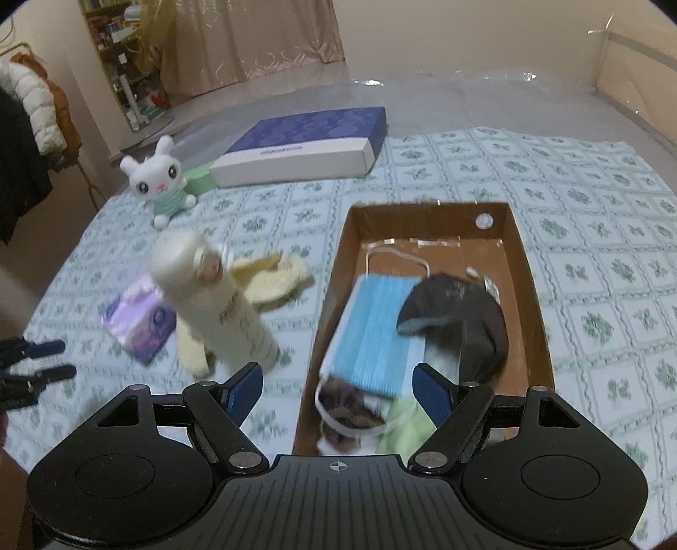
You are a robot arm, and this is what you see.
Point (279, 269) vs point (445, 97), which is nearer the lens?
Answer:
Comparing how far point (279, 269) and point (445, 97) are from the camera, the nearer is point (279, 269).
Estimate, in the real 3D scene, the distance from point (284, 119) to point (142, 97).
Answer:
Between point (284, 119) and point (142, 97), the distance is 67.1 inches.
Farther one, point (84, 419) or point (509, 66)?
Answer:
Of point (84, 419) and point (509, 66), the more remote from the camera is point (509, 66).
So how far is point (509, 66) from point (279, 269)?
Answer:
Point (509, 66) and point (279, 269) sit about 53.9 inches from each other.
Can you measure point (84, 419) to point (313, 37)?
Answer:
The distance of point (84, 419) from point (313, 37) is about 84.2 inches.
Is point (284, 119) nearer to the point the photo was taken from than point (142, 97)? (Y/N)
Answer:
Y
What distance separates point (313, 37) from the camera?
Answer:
From where the picture was taken, point (313, 37) is about 58.7 inches away.
